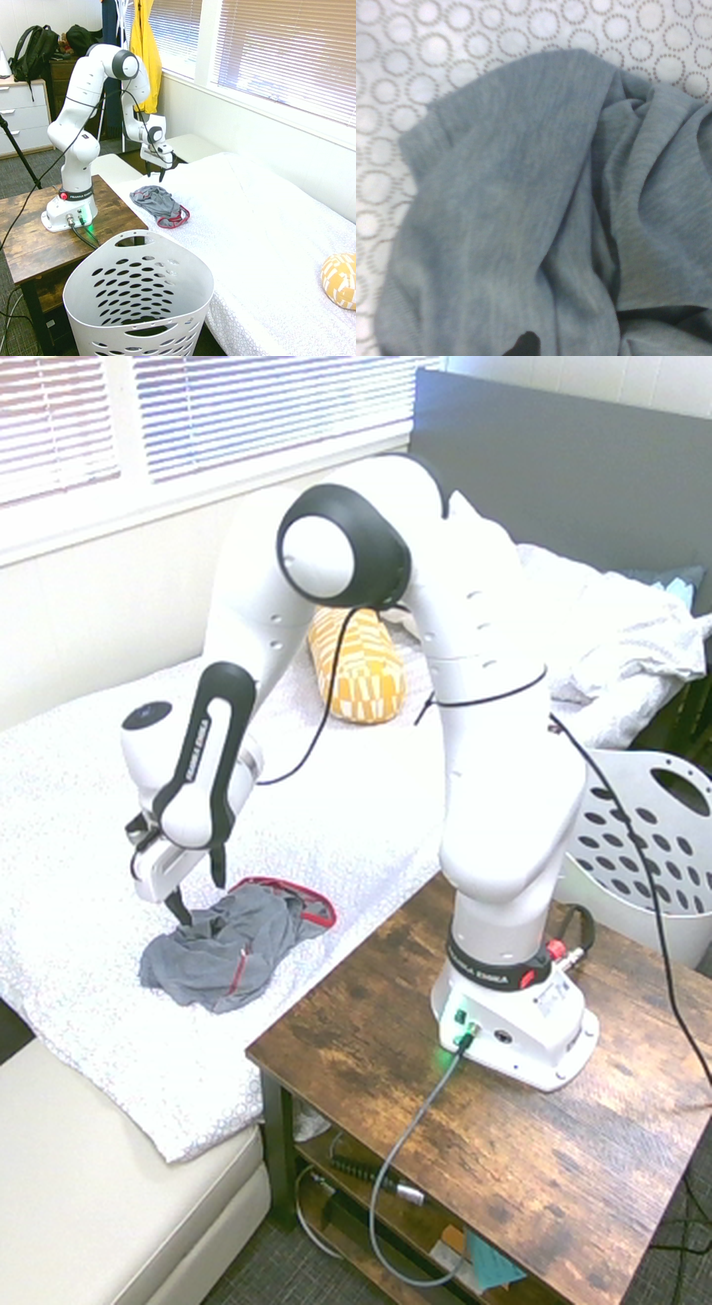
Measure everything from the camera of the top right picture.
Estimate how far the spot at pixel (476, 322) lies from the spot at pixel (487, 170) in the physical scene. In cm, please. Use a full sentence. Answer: The vector from the spot at pixel (487, 170) to the spot at pixel (476, 322) has a length of 7.8 cm.
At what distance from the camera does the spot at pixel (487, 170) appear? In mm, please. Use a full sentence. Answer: From the viewpoint of this photo, the spot at pixel (487, 170) is 257 mm away.
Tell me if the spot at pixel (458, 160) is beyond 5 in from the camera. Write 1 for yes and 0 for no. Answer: 1
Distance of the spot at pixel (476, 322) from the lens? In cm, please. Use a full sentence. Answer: Measured from the camera, the spot at pixel (476, 322) is 24.6 cm away.
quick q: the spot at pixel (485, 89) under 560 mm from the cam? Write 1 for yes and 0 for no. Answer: 1
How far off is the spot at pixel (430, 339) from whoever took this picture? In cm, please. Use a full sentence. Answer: Measured from the camera, the spot at pixel (430, 339) is 24.8 cm away.
